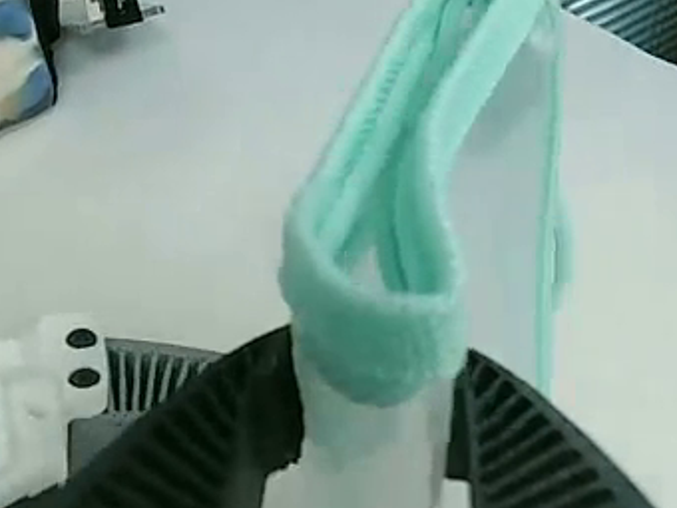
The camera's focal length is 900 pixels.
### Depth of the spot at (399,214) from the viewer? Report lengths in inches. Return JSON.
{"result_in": 5}

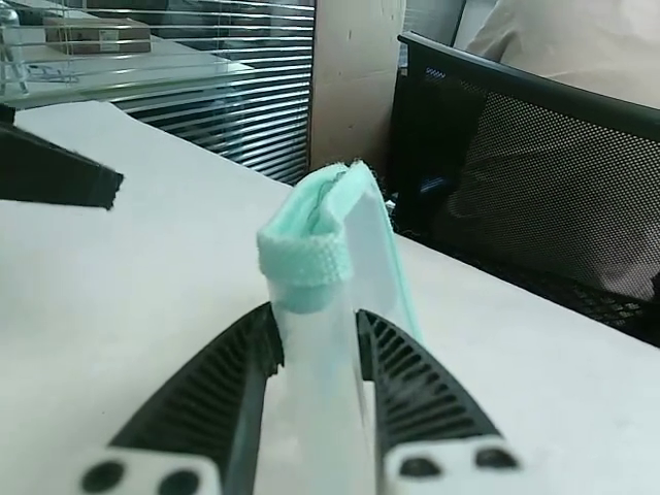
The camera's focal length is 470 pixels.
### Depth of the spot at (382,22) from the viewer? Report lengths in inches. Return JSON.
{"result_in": 42}

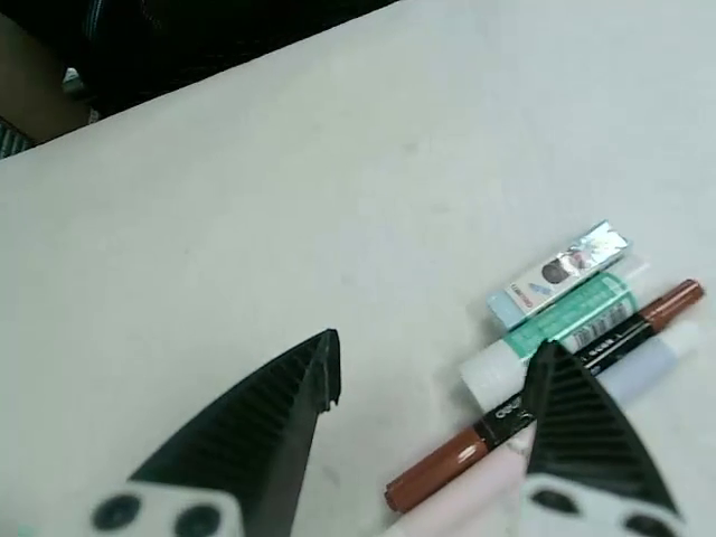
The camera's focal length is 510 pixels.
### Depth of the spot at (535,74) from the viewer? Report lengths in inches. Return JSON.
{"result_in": 10}

